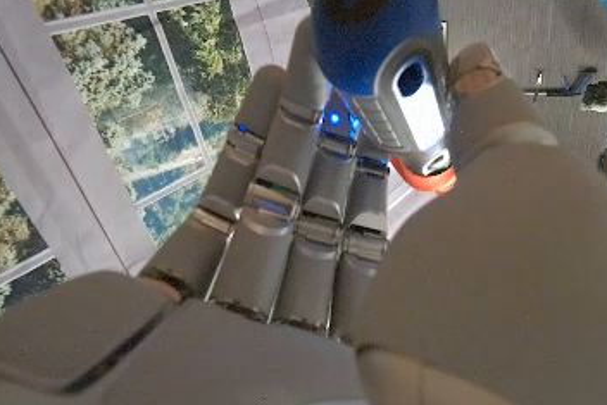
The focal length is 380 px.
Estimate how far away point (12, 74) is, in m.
0.38
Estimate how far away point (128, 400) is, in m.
0.06
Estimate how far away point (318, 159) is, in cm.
12.4
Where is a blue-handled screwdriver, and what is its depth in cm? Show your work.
Location: (385, 68)
Endpoints: (319, 66), (444, 57)
Apparent size = √((444 − 319)² + (66 − 57)²) = 125 px
Real size ≈ 3.1 cm
Distance from the camera = focal length × real size / apparent size = 380 × 3.1 / 125 = 9.4 cm
